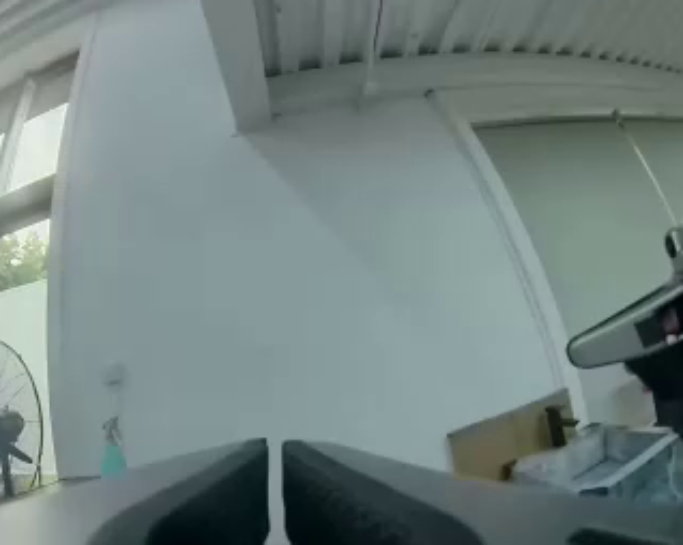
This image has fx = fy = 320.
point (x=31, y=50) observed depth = 196.8cm
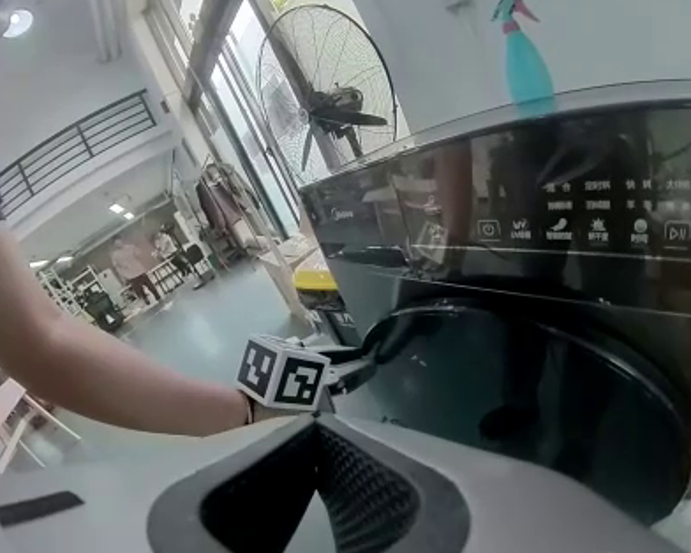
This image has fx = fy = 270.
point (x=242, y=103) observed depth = 236.7cm
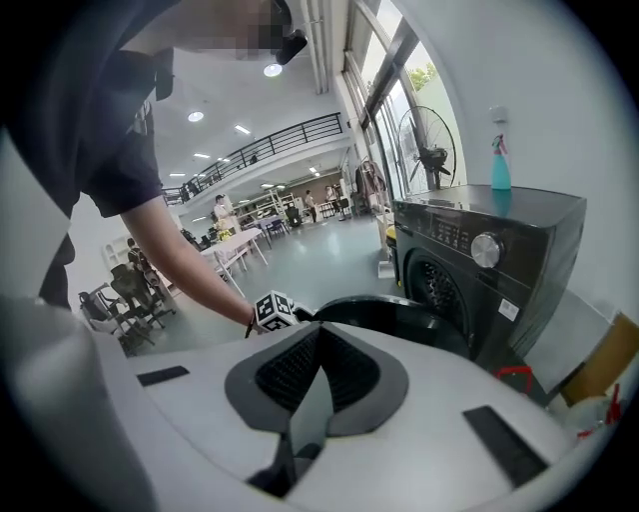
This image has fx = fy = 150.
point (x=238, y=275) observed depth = 282.3cm
